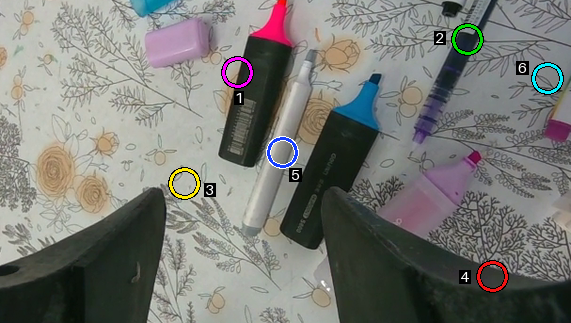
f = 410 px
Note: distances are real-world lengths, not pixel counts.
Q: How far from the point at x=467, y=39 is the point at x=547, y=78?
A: 4.0 cm
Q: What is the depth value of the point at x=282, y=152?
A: 23.3 cm
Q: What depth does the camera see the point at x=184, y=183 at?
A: 26.1 cm
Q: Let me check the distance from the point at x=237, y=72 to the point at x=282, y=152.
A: 6.0 cm
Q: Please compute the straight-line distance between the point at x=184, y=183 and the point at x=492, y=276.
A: 21.3 cm
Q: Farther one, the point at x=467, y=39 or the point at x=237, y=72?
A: the point at x=237, y=72
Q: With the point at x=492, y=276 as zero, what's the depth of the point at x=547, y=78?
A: 12.7 cm
